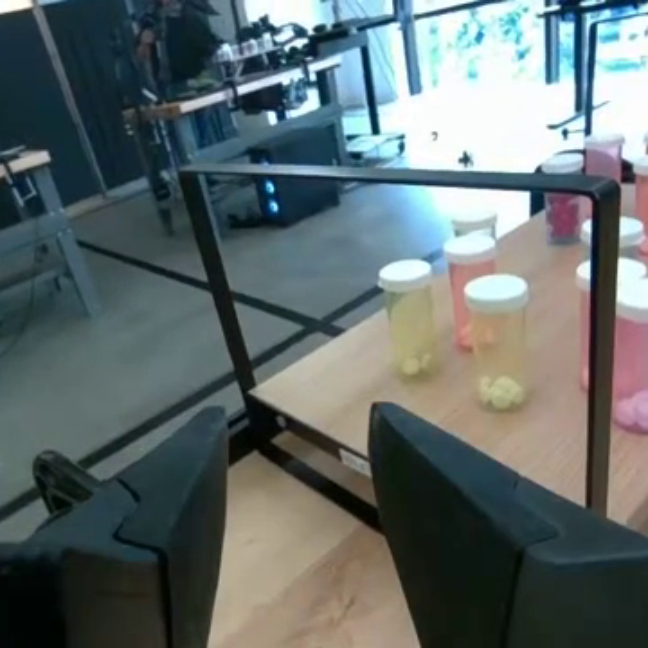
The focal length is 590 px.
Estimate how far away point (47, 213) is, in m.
2.87
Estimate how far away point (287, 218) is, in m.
3.56
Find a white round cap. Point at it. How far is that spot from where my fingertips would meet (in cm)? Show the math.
Where the fingertips would meet: pixel (297, 431), depth ≈ 11.0 cm
White round cap: pixel (407, 276), depth ≈ 30.7 cm
Ahead = object depth - fingertip depth = 30.7 - 11.0 = 19.7 cm
Right of the fingertips ≈ 7.6 cm
Down from the fingertips ≈ -4.7 cm
Distance = sqrt(ahead^2 + right^2 + down^2) = sqrt(19.7^2 + 7.6^2 + (-4.7)^2) = 21.6 cm
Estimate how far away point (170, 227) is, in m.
3.86
